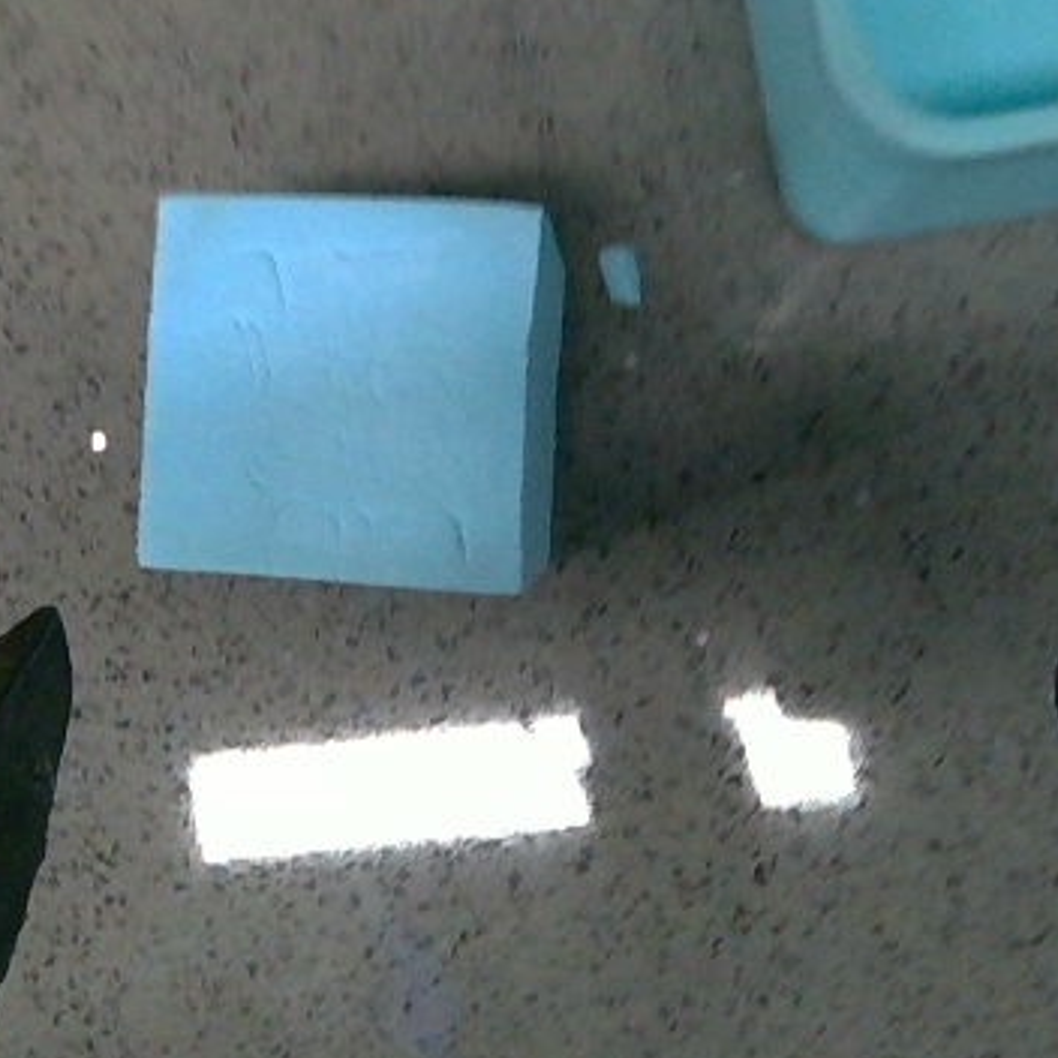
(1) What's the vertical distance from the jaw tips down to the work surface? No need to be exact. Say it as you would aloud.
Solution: Thirteen centimetres.
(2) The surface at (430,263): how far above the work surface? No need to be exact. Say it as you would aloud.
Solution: Six centimetres.
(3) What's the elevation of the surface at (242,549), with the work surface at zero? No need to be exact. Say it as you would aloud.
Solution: Six centimetres.
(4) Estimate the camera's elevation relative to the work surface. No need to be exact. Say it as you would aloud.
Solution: Twenty-three centimetres.
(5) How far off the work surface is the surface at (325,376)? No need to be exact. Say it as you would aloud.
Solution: Five centimetres.
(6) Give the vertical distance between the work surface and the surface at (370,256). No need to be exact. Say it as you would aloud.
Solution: Six centimetres.
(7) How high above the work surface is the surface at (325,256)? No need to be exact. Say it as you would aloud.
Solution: Five centimetres.
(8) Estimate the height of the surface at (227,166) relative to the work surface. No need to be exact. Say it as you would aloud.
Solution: Zero centimetres.
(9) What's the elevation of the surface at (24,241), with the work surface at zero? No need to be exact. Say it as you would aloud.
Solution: Zero centimetres.
